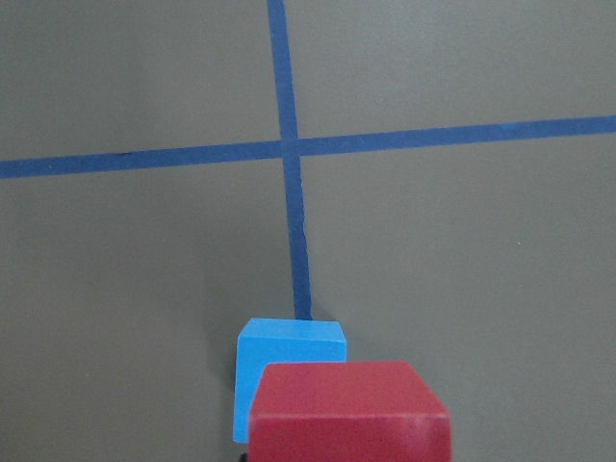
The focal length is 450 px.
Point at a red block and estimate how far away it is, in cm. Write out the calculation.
Position in the image: (318, 411)
Opposite edges: (250, 411), (447, 411)
Apparent size = 447 - 250 = 197 px
Real size ~ 5.3 cm
Distance from the camera = focal length * real size / apparent size = 450 * 5.3 / 197 = 12.1 cm
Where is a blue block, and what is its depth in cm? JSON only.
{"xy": [266, 341], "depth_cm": 20.4}
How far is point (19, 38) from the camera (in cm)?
25.5
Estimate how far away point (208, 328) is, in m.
0.253
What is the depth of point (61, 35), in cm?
25.6
